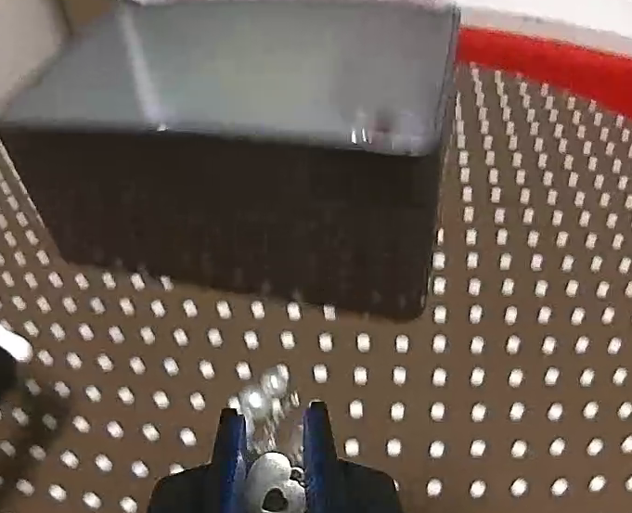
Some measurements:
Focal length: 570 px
Between the point at 403,104 and the point at 565,267, how far is it?
(A) 19.7 centimetres
(B) 42.2 centimetres
(C) 9.2 centimetres
(D) 4.3 centimetres
Answer:
C
I'd like the distance from the camera to the point at 89,172.
(A) 17.0 centimetres
(B) 30.1 centimetres
Answer:
A
what's the real distance the point at 34,412 to the point at 414,333
(A) 22.0 centimetres
(B) 38.1 centimetres
(C) 7.3 centimetres
(D) 12.7 centimetres
Answer:
D
